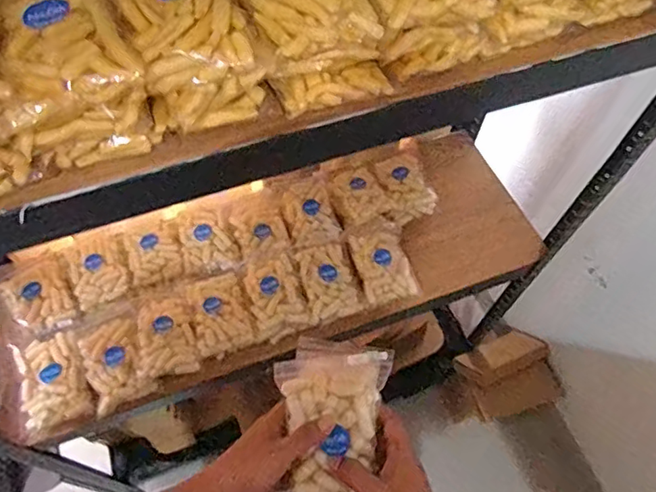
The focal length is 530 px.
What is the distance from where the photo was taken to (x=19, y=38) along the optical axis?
0.307 m

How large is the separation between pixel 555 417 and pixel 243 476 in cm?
103.6

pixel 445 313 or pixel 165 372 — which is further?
pixel 445 313

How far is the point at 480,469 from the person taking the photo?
136.2cm

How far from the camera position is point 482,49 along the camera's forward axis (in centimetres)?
41.8

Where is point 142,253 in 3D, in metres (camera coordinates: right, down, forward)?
(-0.299, 0.009, 0.850)

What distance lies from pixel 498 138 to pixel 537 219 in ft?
0.660

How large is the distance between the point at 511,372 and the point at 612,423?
0.736 ft

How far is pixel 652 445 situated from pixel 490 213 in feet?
1.993

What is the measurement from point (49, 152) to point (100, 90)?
0.063 metres

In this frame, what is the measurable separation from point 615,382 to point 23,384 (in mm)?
1139

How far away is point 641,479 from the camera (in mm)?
1166

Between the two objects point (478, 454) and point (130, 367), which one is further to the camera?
point (478, 454)

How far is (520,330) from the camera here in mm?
1343

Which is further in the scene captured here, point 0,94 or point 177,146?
point 177,146

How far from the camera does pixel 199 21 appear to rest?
1.072 ft

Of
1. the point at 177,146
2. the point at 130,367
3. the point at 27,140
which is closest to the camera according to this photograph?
the point at 27,140

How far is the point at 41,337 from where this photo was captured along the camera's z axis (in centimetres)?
77.1

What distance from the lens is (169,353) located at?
0.761 metres

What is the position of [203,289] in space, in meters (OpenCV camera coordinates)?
(-0.194, 0.065, 0.827)

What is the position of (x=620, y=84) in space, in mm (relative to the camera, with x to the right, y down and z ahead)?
(463, -258, 841)

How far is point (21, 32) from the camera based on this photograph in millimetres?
308

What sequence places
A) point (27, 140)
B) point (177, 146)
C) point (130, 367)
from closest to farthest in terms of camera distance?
point (27, 140)
point (177, 146)
point (130, 367)
